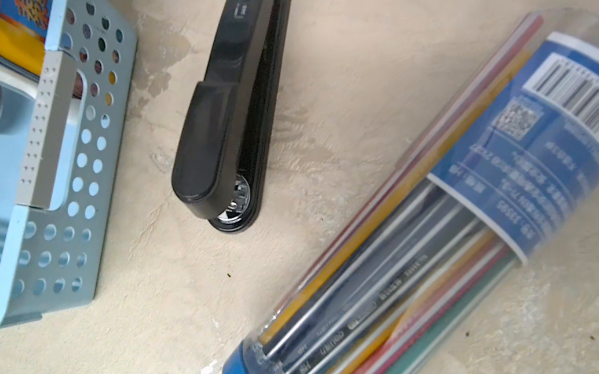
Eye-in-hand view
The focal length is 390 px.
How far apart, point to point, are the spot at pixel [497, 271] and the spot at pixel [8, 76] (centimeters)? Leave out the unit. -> 26.0
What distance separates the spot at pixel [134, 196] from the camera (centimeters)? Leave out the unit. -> 26.6
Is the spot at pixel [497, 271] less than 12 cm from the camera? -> Nope.
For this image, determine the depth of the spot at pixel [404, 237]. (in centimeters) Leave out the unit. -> 17.4
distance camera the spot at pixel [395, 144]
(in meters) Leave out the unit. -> 0.236
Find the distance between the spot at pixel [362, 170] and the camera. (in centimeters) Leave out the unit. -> 23.7
